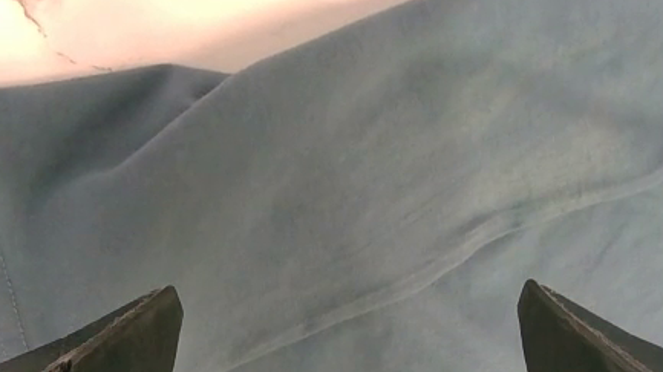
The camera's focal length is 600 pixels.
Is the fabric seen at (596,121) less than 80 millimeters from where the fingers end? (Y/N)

N

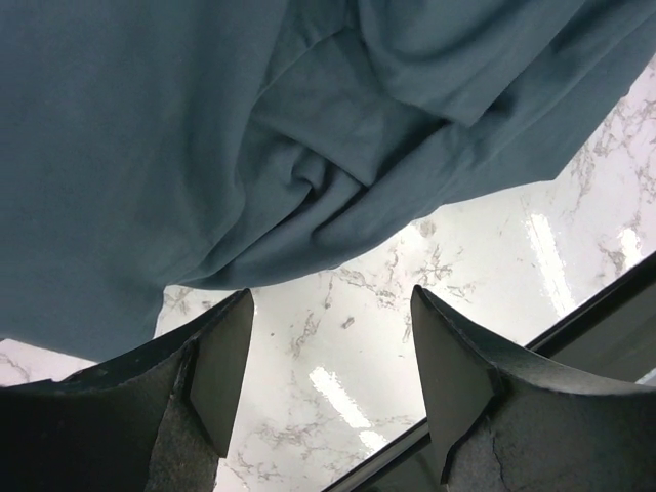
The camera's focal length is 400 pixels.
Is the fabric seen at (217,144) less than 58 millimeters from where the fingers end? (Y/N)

N

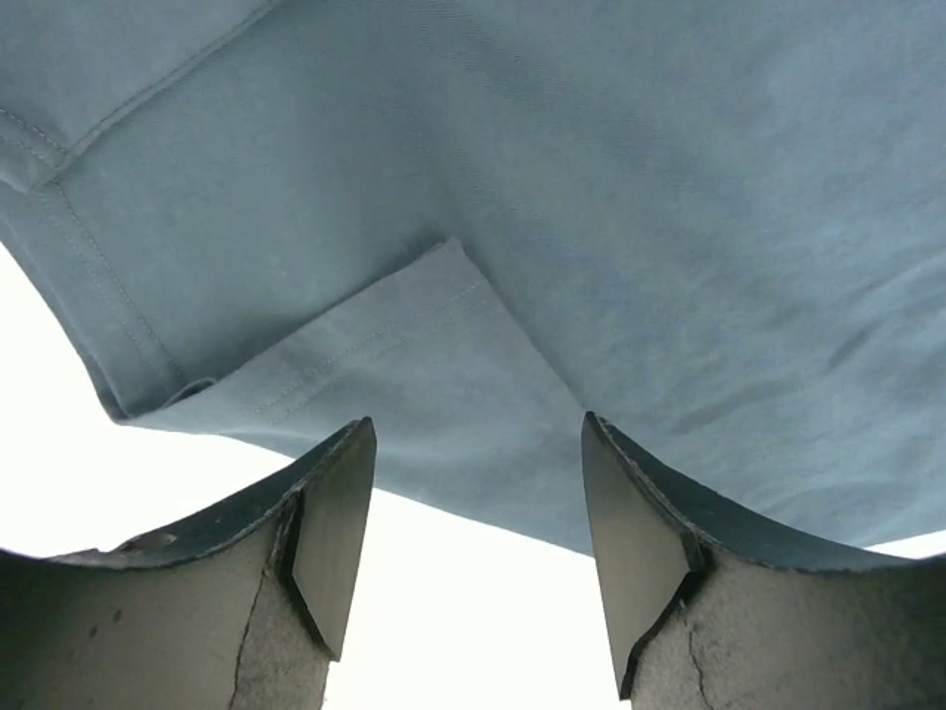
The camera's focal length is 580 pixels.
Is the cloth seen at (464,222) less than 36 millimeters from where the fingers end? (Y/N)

N

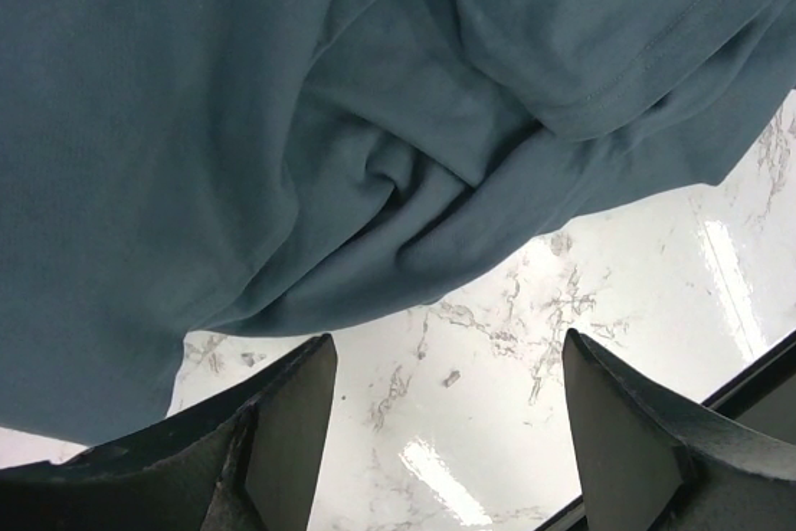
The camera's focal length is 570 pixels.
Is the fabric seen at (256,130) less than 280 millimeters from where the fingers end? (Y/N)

Y

